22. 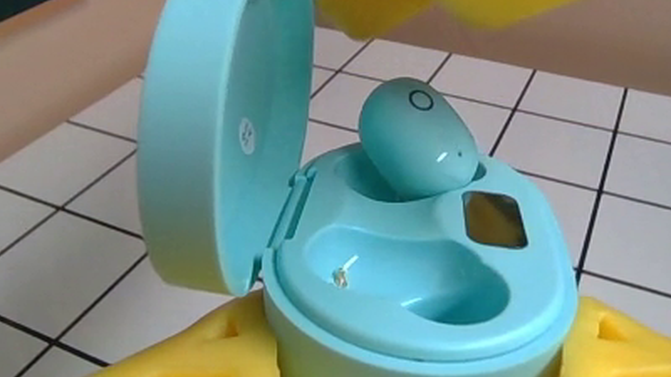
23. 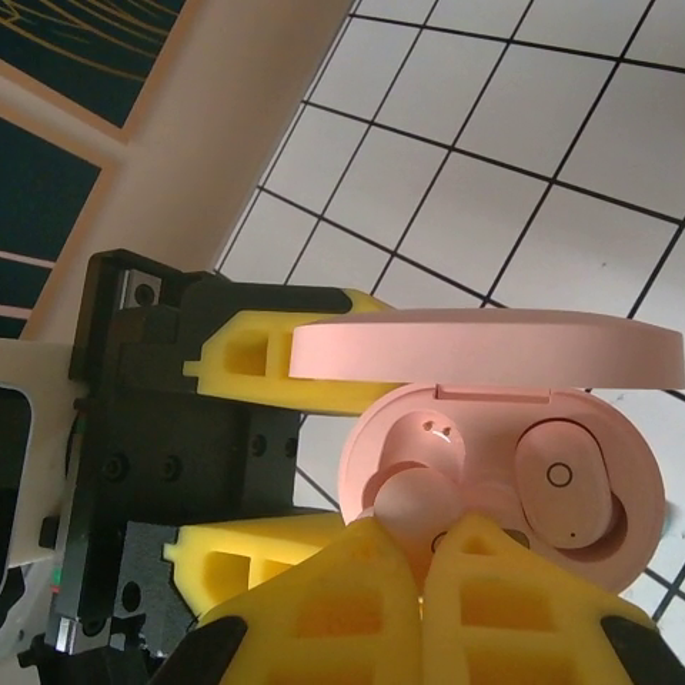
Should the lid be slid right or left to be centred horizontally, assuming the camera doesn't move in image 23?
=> left
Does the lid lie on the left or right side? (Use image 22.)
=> left
